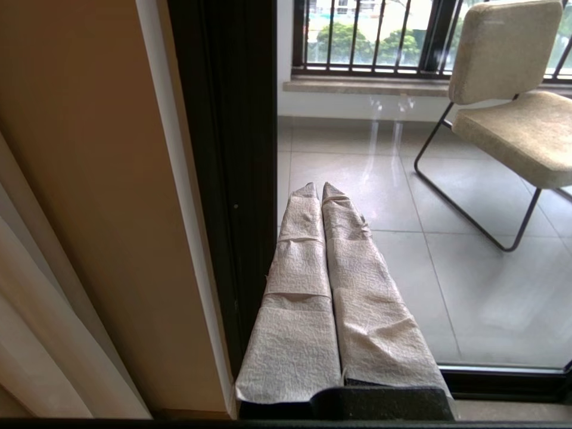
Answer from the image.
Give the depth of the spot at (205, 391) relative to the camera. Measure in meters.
0.938 m.
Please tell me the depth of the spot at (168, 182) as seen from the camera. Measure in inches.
19.7 in.
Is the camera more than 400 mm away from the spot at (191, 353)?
Yes.
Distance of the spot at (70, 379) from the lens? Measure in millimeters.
605 mm.
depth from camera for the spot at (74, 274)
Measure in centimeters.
59.3 cm.
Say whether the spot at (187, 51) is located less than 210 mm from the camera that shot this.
No.
